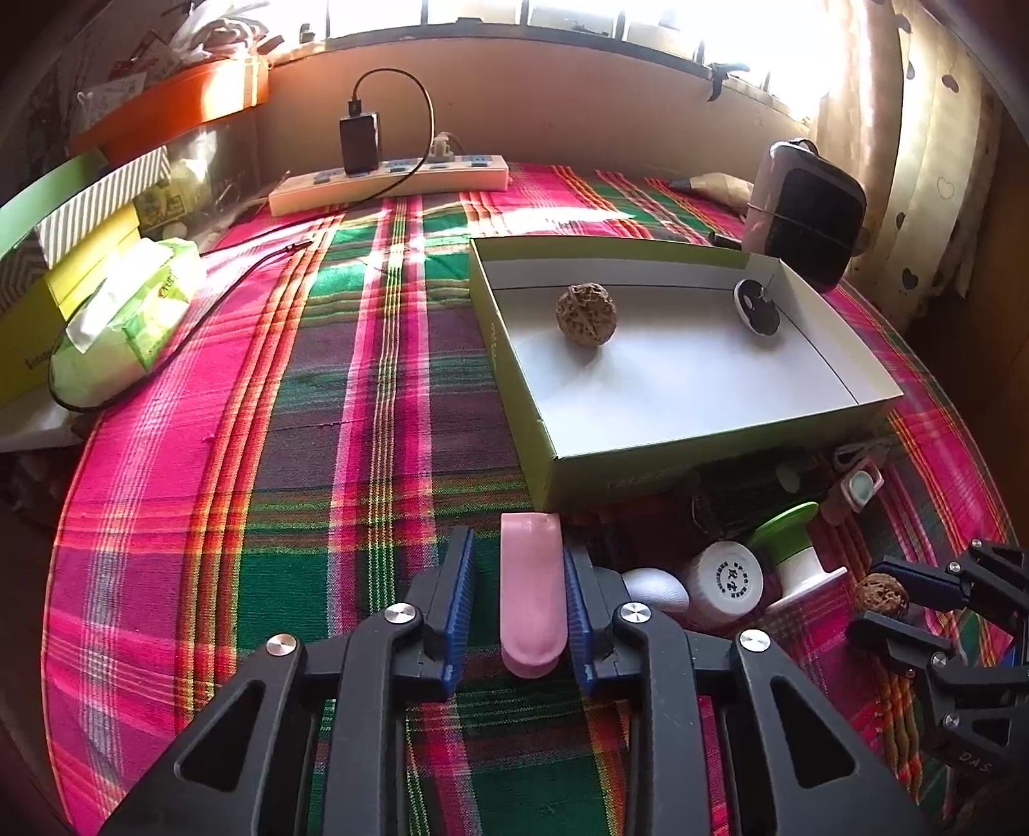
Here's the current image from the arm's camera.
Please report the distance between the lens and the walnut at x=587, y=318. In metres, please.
About 0.177 meters
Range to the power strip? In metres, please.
About 0.330 meters
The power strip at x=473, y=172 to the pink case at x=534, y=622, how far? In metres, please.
About 0.392 meters
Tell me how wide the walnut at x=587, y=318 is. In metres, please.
About 0.029 meters
